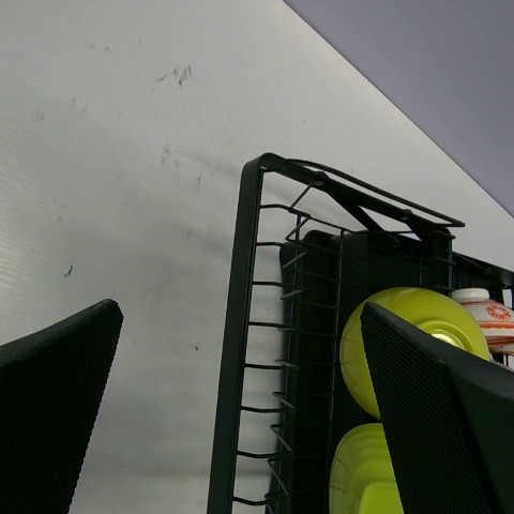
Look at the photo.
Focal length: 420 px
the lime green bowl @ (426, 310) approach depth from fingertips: 7.4cm
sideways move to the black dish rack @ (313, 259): 6.2cm right
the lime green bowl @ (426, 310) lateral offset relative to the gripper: 12.1cm right
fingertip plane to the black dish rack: 19.2cm
